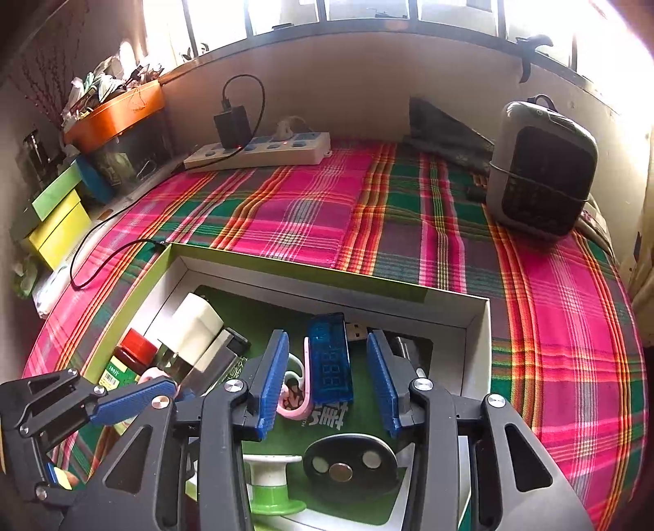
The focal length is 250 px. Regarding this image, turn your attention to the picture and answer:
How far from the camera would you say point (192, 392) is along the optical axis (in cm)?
12.7

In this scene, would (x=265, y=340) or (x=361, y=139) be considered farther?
(x=361, y=139)

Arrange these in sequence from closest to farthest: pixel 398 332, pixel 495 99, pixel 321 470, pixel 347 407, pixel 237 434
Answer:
1. pixel 237 434
2. pixel 321 470
3. pixel 347 407
4. pixel 398 332
5. pixel 495 99

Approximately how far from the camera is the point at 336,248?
0.689ft

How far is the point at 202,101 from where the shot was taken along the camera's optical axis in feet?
1.250

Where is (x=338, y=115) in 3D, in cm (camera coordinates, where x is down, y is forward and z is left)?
(-26.1, 35.5, -2.2)

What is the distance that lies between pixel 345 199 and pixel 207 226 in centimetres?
15.2

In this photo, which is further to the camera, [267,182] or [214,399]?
[267,182]

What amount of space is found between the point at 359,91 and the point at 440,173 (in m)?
0.183

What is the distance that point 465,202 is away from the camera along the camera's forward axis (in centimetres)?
24.2

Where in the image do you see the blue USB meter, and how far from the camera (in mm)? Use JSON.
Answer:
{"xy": [329, 355], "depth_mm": 130}

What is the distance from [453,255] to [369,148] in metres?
0.241

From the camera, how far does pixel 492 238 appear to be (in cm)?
20.3

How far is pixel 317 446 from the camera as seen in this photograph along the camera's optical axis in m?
0.096

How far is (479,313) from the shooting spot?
0.125m

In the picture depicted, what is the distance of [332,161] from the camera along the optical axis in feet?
1.066

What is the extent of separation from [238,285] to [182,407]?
0.411ft

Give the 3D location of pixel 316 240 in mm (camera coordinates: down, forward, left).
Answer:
(-30, 219, 8)
